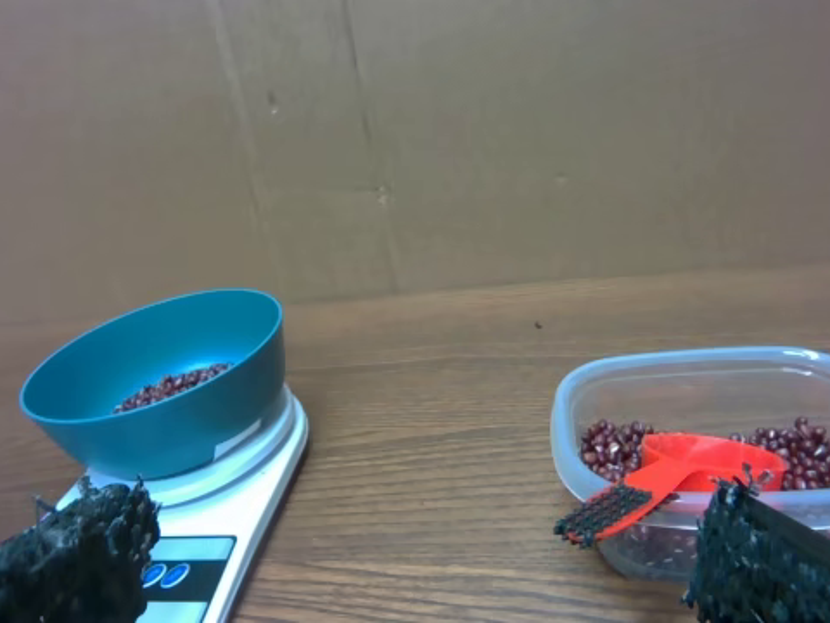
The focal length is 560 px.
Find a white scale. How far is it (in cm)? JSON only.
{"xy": [220, 500], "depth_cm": 34.5}
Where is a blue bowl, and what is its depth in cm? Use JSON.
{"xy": [201, 329], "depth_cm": 45.3}
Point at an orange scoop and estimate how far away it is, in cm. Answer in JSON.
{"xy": [689, 461], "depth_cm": 26.5}
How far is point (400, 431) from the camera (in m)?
0.42
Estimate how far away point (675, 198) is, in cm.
56.0
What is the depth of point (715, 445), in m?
0.28
